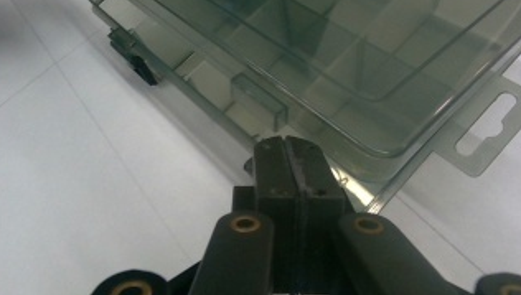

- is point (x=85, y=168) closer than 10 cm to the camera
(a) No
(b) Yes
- a
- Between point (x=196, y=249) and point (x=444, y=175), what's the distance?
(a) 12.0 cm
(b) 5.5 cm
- a
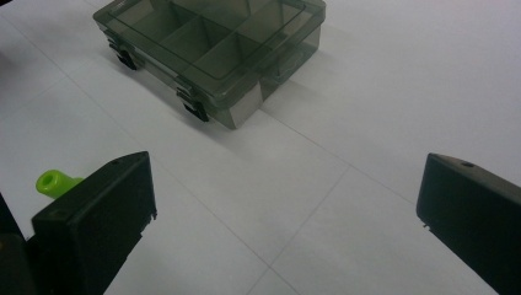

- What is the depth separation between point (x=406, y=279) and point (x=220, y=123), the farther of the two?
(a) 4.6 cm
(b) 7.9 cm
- b
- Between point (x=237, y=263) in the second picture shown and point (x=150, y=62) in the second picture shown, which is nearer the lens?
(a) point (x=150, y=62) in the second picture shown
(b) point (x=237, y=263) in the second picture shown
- b
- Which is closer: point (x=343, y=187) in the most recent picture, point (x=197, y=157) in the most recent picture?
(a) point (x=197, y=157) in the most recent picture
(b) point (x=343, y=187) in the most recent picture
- b
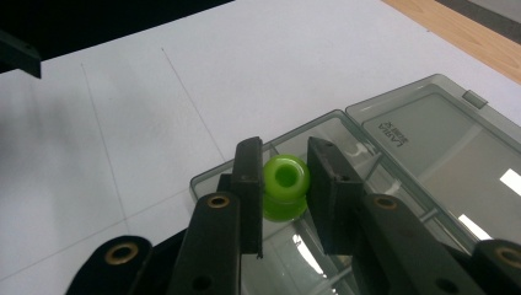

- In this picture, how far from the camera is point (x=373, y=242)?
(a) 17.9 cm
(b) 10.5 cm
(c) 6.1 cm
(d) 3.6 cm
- c
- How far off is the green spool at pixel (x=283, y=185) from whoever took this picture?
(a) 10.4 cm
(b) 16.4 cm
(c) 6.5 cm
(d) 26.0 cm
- a
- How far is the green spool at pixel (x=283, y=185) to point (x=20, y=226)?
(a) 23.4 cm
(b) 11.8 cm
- a
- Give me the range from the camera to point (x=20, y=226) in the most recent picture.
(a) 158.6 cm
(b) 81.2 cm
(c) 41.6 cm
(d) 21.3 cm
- d
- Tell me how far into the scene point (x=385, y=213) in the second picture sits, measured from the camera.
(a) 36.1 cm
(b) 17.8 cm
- b
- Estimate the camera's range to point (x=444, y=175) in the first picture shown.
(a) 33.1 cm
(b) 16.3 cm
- b
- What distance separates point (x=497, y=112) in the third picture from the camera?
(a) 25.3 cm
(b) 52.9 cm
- a
